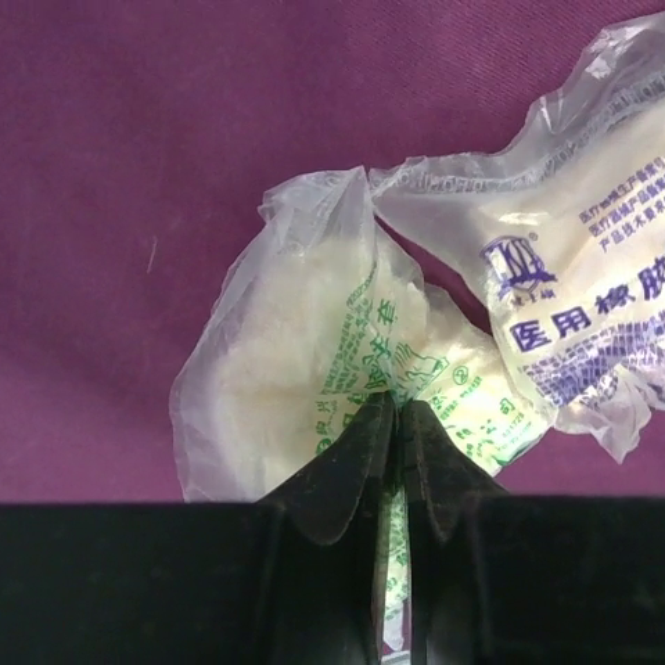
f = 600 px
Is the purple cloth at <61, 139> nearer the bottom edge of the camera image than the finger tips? no
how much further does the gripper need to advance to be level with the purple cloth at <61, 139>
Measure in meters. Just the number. 0.033
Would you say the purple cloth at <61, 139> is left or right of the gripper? left
